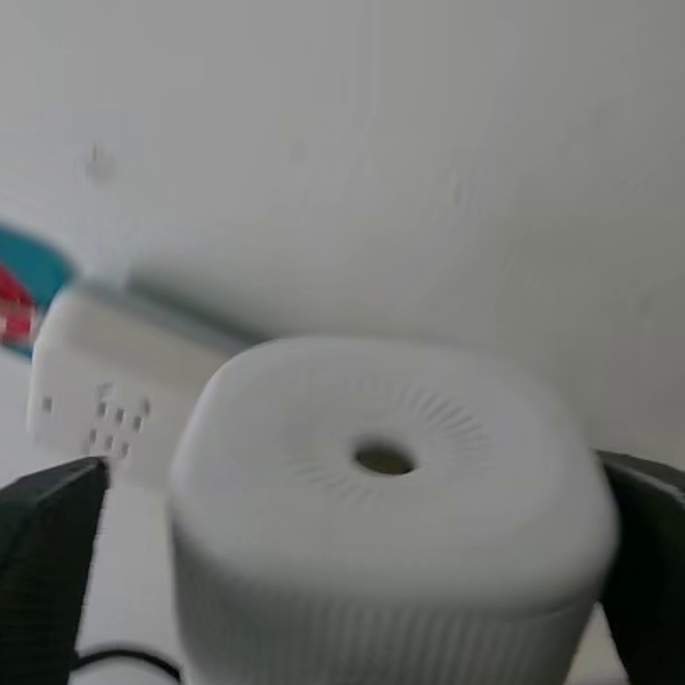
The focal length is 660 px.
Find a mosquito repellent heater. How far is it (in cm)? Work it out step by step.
Pixel: (393, 508)
Edge pixels: (175, 568), (606, 568)
Span in the image = 606 − 175 = 431 px
Real span ≈ 5.2 cm
Depth = focal length × real span / span in the image = 660 × 5.2 / 431 = 8.0 cm
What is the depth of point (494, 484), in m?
0.084
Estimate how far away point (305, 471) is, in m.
0.086
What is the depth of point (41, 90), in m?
0.174
